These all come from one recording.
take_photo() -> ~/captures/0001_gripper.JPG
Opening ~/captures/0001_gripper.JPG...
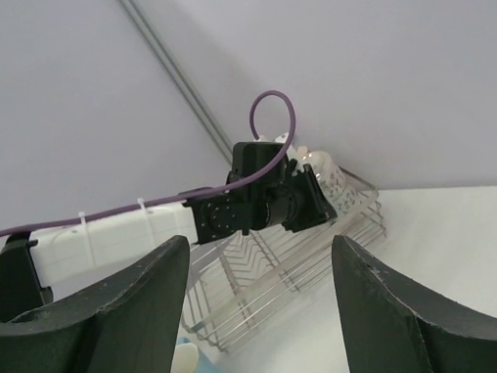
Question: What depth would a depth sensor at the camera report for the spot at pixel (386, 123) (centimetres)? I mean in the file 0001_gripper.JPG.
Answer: 72 centimeters

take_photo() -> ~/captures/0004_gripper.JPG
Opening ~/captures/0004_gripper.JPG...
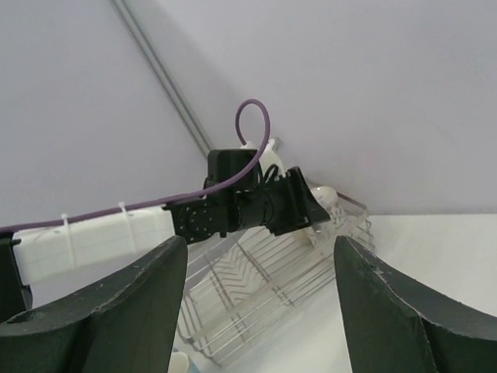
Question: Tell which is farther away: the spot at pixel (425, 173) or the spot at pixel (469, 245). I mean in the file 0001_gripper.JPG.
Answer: the spot at pixel (425, 173)

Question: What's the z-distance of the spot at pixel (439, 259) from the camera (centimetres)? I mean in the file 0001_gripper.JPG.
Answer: 58 centimeters

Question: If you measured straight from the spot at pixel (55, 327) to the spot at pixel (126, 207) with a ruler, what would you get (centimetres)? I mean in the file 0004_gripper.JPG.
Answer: 44 centimeters

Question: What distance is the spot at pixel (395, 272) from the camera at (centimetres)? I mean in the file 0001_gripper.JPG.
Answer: 10 centimeters

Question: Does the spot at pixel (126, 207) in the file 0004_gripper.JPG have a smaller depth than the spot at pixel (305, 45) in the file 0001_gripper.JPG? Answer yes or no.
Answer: yes

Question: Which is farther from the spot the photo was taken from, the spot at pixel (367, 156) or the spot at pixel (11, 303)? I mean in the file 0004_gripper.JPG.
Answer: the spot at pixel (367, 156)

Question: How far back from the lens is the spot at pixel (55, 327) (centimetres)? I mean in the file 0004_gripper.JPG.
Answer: 7 centimeters

